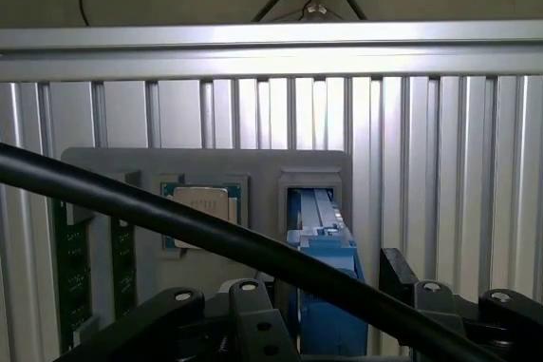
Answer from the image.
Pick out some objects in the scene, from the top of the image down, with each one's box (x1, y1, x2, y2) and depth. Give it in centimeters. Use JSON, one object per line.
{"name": "computer CPU chip", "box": [161, 182, 240, 249], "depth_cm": 24.8}
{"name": "green RAM module", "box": [52, 200, 92, 352], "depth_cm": 25.3}
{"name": "green RAM module", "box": [110, 218, 137, 319], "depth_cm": 25.3}

